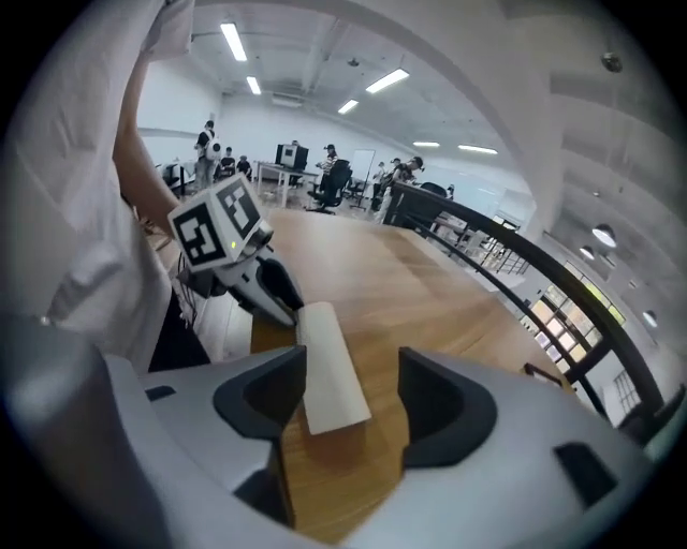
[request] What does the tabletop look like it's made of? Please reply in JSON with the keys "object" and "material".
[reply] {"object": "tabletop", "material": "wood"}
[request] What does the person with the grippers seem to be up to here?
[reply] They seem to be handling a pale, folded or rolled item on the table using two grippers.
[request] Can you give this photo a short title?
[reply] Gripper view in a busy workshop
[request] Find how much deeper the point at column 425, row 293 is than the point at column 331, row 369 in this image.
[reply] 234 millimeters
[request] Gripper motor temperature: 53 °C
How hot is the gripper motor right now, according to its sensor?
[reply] 53 °C
